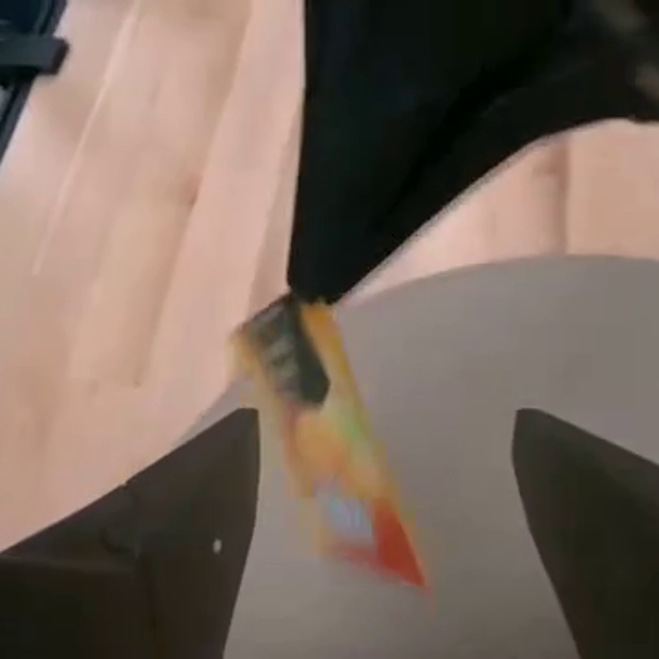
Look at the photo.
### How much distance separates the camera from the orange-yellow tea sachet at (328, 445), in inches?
About 5.5 in.

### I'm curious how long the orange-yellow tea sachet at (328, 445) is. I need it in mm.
About 67 mm.

